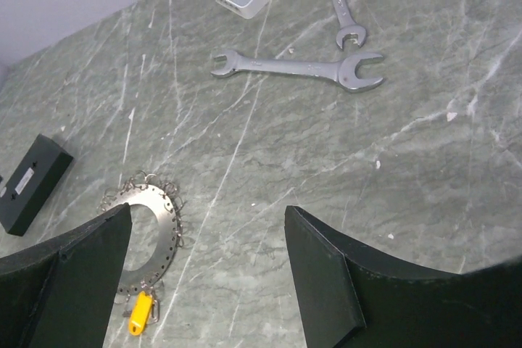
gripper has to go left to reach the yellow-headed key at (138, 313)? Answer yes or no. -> Yes.
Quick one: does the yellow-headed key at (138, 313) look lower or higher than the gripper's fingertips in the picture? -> Lower.
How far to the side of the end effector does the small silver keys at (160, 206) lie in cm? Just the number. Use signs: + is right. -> -7.1
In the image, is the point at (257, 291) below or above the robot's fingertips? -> Below.
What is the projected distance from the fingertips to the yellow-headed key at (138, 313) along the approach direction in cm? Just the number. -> 2.4
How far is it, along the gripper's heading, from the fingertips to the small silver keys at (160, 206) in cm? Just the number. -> 14.3
